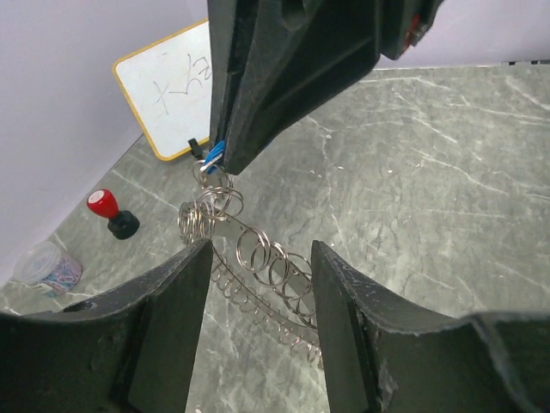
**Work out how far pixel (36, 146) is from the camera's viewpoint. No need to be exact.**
54 centimetres

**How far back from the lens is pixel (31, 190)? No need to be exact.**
55 centimetres

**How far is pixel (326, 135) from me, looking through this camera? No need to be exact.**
53 centimetres

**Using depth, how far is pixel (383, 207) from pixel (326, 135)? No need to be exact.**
17 centimetres

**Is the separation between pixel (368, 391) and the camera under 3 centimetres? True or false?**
false

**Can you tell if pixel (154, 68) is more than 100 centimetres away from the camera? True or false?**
false

